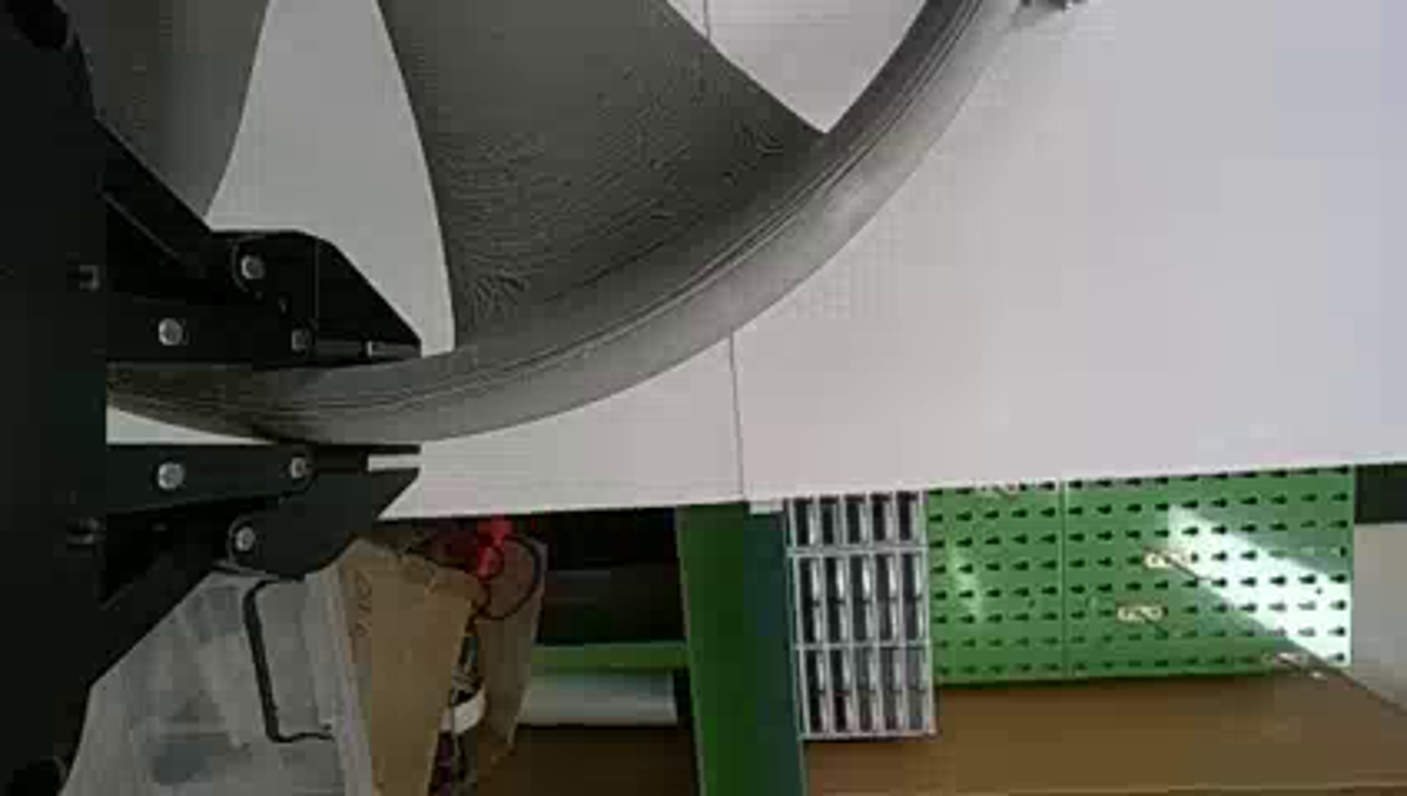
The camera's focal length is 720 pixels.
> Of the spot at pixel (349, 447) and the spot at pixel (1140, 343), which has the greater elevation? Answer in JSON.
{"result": "spot at pixel (349, 447)"}
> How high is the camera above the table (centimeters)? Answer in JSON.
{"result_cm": 44.2}
